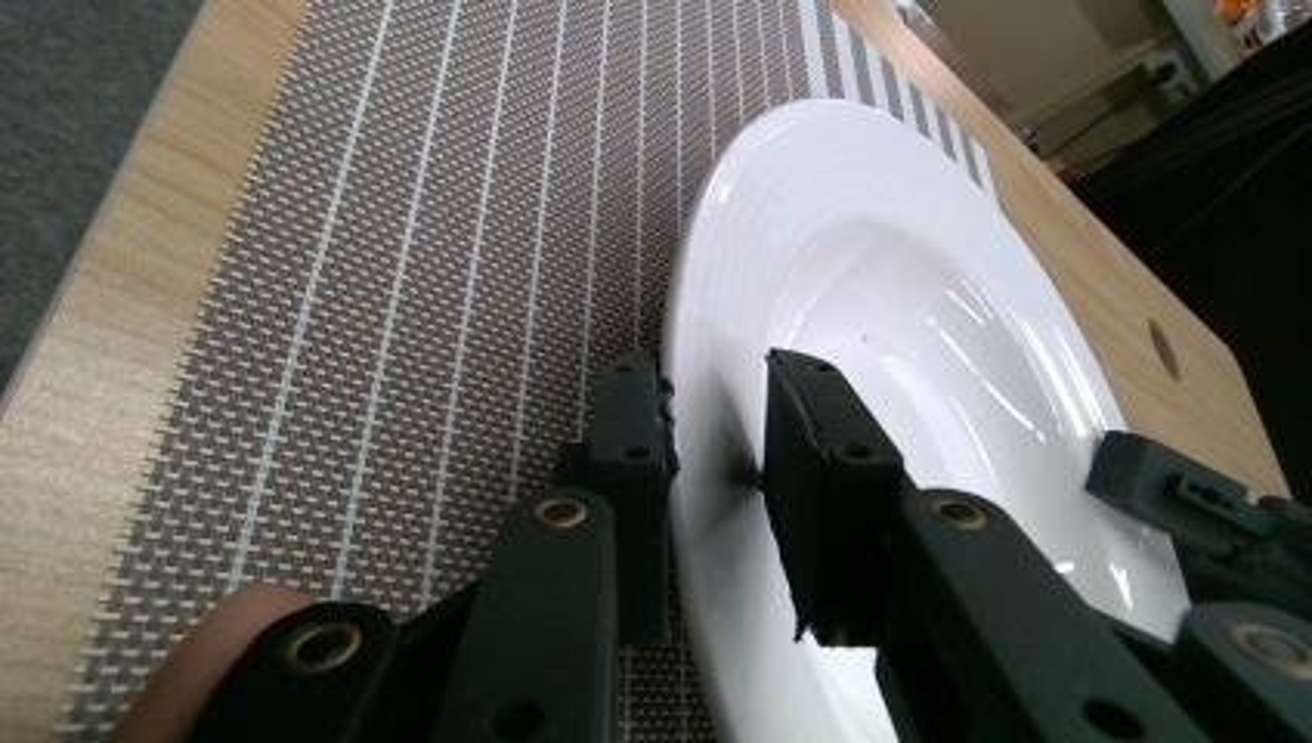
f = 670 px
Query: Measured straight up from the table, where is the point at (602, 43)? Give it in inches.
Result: Its height is 0.0in.
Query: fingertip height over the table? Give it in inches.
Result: I'd estimate 1.0in.
